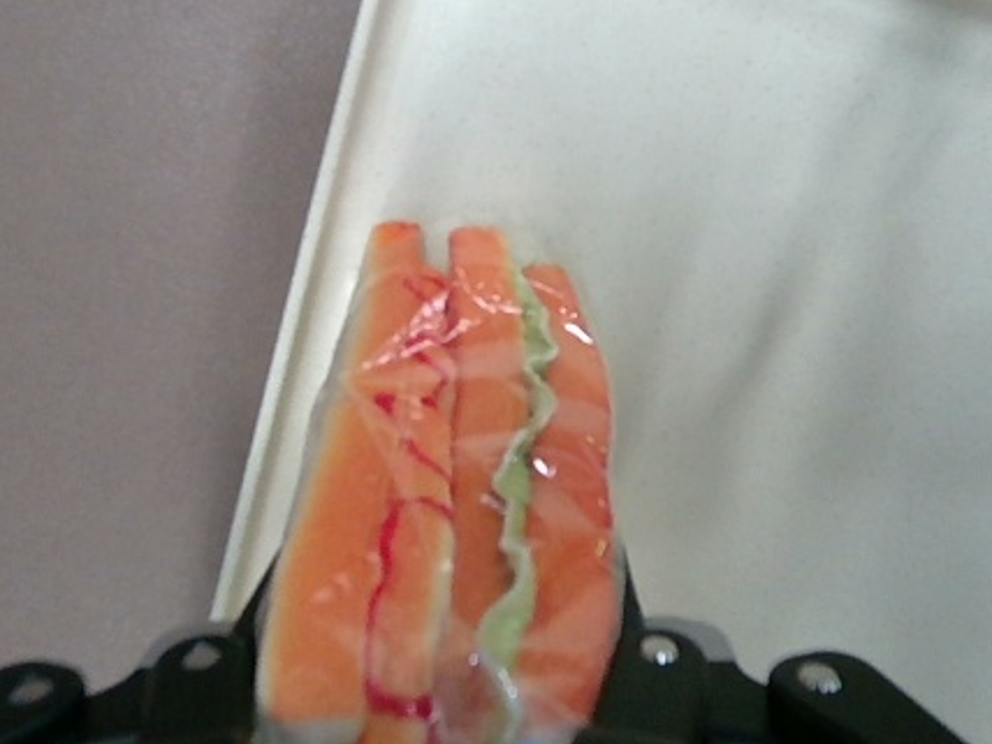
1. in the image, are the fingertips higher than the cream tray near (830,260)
No.
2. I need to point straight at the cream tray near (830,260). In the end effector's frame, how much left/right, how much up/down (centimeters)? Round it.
right: 9 and up: 5
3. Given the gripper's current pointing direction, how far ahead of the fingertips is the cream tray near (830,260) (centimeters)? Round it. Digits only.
7
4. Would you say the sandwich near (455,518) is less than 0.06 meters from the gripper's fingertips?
Yes.
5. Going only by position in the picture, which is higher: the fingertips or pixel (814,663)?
The fingertips.
